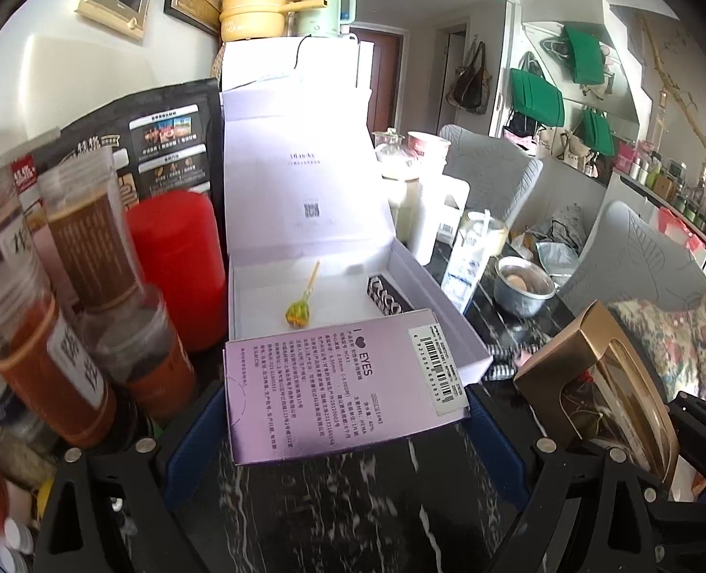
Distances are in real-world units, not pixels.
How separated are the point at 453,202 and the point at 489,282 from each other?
15.6 cm

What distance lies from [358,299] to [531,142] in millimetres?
1961

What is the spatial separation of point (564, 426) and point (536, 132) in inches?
85.47

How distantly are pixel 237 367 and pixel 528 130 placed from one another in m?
2.18

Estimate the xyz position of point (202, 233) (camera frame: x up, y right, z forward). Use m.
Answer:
(0.048, -0.133, 0.232)

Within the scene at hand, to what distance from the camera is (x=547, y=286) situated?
0.36 metres

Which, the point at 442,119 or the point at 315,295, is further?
the point at 442,119

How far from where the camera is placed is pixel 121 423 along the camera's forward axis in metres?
0.13

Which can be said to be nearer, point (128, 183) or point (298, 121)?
point (128, 183)

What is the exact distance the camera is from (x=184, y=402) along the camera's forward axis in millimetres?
214

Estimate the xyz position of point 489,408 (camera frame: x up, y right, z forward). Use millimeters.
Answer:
(-42, 49, 89)

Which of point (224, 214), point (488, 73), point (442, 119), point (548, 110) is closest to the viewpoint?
point (224, 214)

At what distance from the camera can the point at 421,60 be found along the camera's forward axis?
99.05 inches

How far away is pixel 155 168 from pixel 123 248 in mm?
165

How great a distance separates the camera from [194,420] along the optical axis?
0.258 ft

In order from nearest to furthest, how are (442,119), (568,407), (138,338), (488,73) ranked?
(568,407)
(138,338)
(488,73)
(442,119)

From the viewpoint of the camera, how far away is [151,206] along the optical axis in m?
0.22

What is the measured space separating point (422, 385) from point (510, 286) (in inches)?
12.15

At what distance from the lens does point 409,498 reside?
0.19 m

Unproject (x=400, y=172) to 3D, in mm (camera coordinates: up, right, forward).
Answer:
(171, 71, 412)

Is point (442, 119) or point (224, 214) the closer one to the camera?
point (224, 214)

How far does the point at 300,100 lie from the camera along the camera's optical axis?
1.230 ft

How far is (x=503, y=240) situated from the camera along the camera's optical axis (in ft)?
1.67
